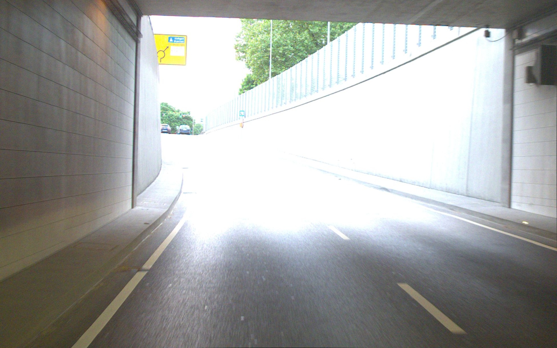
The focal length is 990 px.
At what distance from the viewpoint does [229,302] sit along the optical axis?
33.6 ft

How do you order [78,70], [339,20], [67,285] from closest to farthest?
[67,285] < [78,70] < [339,20]

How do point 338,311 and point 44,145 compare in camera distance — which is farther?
point 44,145

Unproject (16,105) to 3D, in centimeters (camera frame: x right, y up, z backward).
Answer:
(-270, 67, -1033)

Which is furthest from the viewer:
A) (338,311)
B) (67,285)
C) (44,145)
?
(44,145)

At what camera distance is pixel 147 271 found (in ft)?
42.0

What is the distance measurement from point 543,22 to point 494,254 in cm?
839

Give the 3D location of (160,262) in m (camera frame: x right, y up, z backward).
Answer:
(-1.64, -1.28, -13.96)

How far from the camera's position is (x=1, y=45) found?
9691 millimetres

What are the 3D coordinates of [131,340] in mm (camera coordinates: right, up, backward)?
(-1193, -1396, -8197)

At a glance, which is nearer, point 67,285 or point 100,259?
point 67,285

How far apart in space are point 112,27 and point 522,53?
10527mm

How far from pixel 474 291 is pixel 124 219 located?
986 cm

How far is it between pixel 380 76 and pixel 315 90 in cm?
2231

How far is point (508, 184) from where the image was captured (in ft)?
79.7

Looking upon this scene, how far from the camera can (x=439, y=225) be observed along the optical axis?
68.2 feet

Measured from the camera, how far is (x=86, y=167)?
48.7 ft

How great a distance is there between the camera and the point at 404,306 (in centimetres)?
996

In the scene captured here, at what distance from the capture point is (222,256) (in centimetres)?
1484

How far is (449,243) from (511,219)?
4.08 m

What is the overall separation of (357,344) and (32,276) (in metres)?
4.32

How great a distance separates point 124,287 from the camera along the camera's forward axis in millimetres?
11307

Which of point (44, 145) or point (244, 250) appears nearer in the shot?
point (44, 145)
